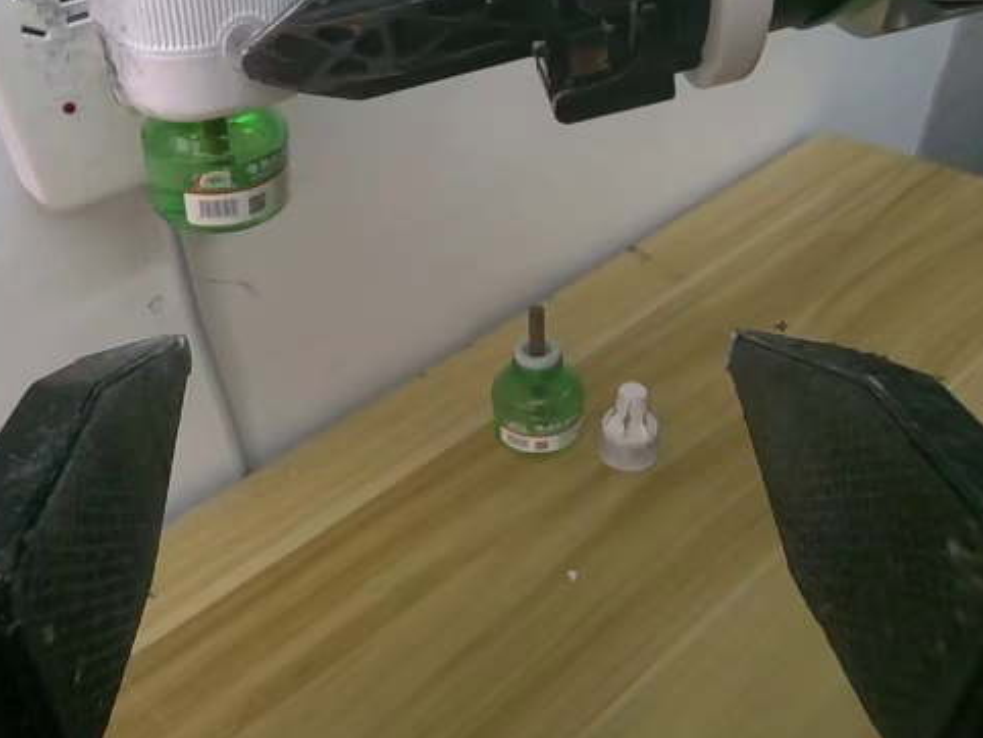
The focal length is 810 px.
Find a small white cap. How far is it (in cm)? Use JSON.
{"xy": [629, 443], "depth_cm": 37.6}
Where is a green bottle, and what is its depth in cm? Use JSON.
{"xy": [217, 174], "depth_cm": 21.3}
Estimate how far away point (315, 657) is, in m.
0.328
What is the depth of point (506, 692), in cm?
30.4
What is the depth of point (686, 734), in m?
0.282
